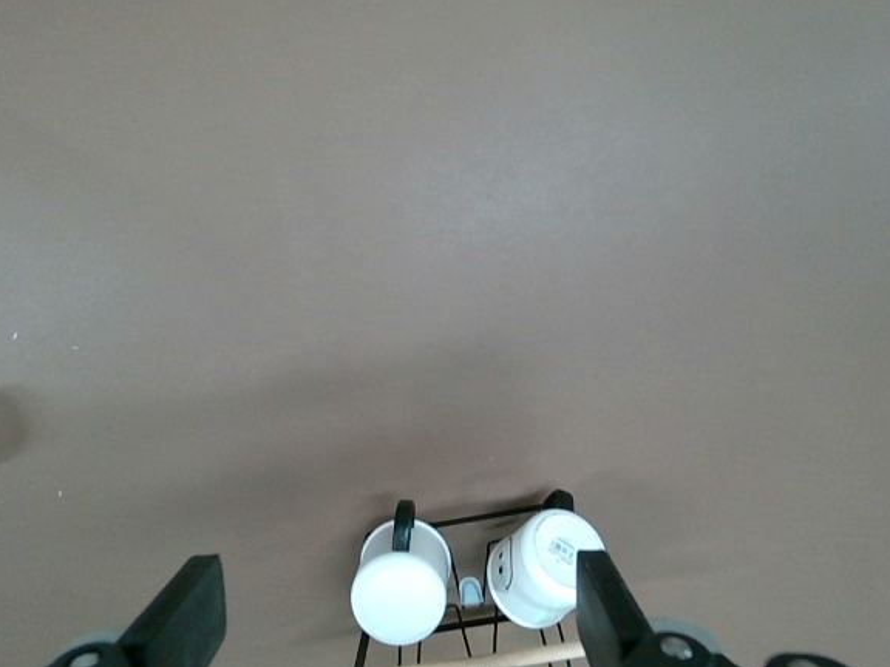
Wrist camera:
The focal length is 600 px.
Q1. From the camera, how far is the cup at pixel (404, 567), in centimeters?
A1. 54.4

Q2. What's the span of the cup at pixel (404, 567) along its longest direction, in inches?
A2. 4.8

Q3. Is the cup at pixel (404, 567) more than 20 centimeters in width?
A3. No.

